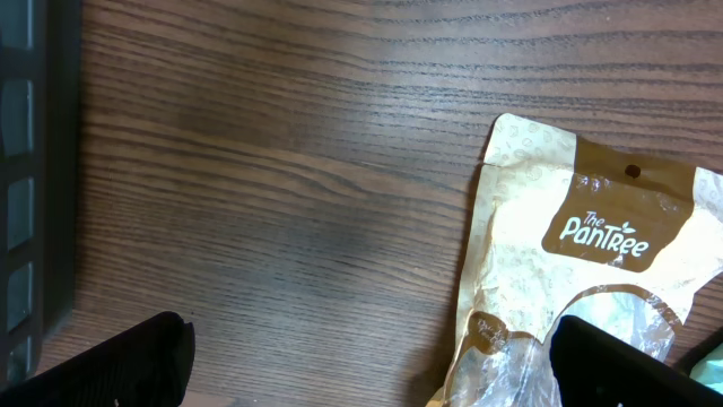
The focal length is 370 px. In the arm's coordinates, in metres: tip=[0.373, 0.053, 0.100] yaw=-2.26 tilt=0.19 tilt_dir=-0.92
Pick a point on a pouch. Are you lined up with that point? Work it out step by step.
Pouch: pixel (576, 271)
Where the gripper would land: (351, 213)
Gap right in the image ≈ 0.124 m
Gap up in the image ≈ -0.029 m
Image right, in the arm's axes = (cos(yaw), sin(yaw)) = (cos(-2.26), sin(-2.26)) = (-0.636, -0.772)
Image up, in the arm's axes = (-sin(yaw), cos(yaw)) = (0.772, -0.636)
Move = gap right · image right + gap up · image up = 0.124 · (-0.636, -0.772) + (-0.029) · (0.772, -0.636) = (-0.101, -0.077) m
New position = tip + move = (0.373, 0.053) + (-0.101, -0.077) = (0.272, -0.024) m
Distance to move = √((-0.101)² + (-0.077)²) = 0.127 m
Lined up (within 0.02 m)? 0.127 ≥ 0.02, so no
